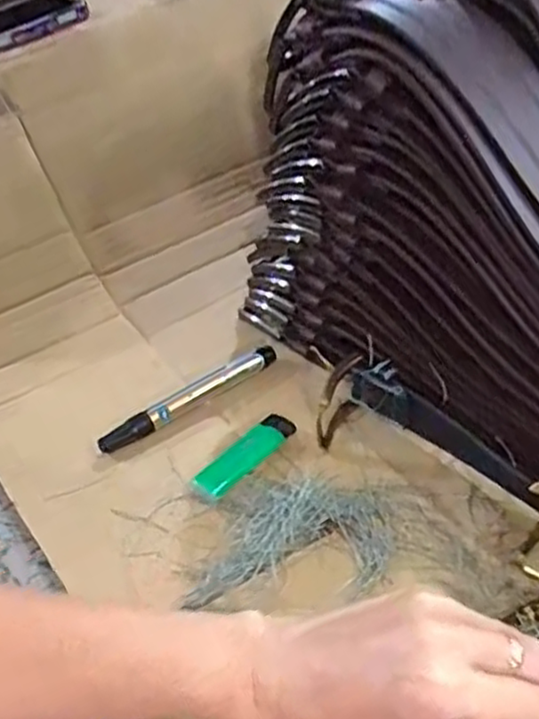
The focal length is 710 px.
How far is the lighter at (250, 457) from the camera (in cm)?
46.0
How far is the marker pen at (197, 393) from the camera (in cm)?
49.7
